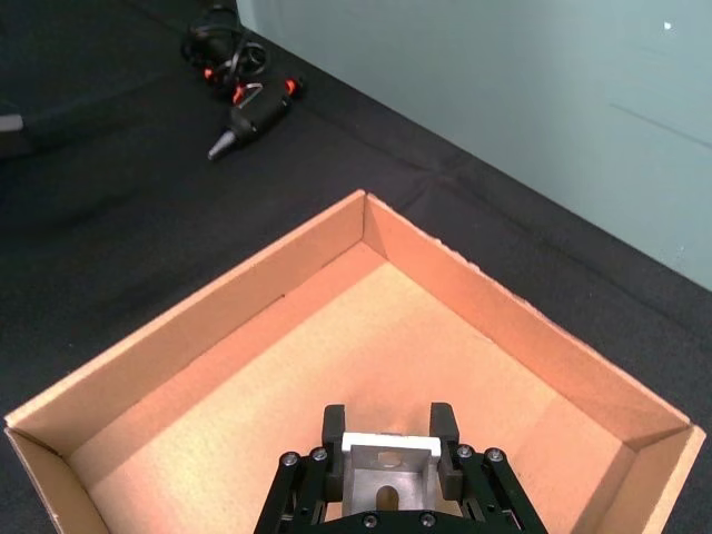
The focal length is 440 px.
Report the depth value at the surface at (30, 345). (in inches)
roughly 9.2 inches
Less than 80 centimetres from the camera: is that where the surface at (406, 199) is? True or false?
true
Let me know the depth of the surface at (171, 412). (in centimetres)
roughly 21.3 centimetres
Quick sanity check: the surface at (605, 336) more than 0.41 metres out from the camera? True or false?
false
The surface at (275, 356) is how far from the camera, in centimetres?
roughly 23.4 centimetres
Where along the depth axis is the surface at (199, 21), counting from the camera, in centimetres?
roughly 38.0 centimetres
